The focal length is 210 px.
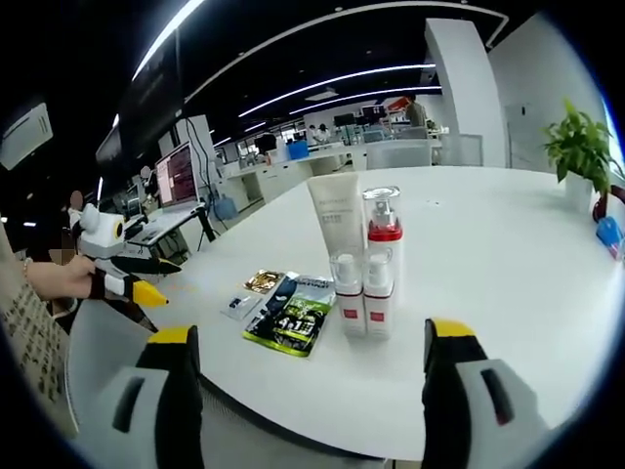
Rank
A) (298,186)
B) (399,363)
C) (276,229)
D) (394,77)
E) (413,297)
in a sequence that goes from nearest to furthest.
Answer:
1. (399,363)
2. (413,297)
3. (276,229)
4. (298,186)
5. (394,77)

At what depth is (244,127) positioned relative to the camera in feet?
15.757

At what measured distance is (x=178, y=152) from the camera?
1.998ft

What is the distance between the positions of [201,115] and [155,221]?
448.1 cm

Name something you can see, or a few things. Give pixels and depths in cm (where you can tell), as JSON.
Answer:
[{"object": "gold foil packet", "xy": [264, 282], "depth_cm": 38.7}, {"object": "table", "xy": [507, 283]}, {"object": "green-and-black sachet", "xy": [289, 323], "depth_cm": 27.2}, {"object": "clear packet", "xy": [239, 306]}, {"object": "white tube", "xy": [335, 220], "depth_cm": 22.3}, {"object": "tall red-collared pump bottle", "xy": [383, 230], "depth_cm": 20.0}]

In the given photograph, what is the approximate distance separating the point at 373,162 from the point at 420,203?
75.7cm

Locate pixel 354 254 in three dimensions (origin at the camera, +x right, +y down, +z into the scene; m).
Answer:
(0.041, 0.020, 0.193)

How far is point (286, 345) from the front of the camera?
24.1 centimetres

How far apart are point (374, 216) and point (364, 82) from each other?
19.193 feet

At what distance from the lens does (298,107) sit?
4.814m

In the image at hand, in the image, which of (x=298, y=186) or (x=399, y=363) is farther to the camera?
(x=298, y=186)

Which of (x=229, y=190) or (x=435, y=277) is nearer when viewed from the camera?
(x=435, y=277)

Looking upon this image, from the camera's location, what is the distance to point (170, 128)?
0.473 m

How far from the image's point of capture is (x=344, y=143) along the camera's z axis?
4.820 meters

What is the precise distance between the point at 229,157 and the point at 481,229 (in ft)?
18.802

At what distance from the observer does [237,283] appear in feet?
1.322

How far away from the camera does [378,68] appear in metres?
3.225

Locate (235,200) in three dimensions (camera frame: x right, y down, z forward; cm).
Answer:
(-140.2, -61.5, 362.0)
